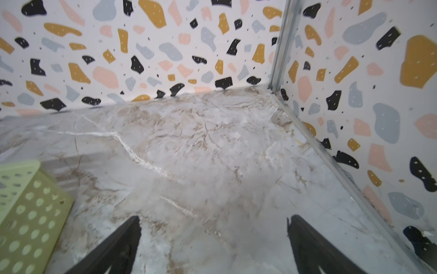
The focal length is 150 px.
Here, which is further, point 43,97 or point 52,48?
point 43,97

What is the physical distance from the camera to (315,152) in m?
0.299

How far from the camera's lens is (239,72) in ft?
1.558

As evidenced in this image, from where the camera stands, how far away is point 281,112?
38.4 centimetres

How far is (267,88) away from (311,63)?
152mm

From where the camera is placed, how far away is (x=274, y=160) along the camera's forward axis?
0.290m

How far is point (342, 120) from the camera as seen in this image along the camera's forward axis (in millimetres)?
313

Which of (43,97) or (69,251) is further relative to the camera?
(43,97)

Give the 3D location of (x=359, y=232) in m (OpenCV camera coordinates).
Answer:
(0.197, 0.123, 0.208)

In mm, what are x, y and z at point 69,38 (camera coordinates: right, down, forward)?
(-333, -207, 351)

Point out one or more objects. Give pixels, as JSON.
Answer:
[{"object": "bin", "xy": [29, 208]}]

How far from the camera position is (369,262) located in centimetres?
18.5

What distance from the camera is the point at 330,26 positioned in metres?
0.313

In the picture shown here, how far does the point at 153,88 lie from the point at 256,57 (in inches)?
12.59

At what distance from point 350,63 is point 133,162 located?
44.5 cm

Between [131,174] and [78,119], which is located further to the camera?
[78,119]

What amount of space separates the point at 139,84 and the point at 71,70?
16.0 cm

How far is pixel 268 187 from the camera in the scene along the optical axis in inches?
9.99
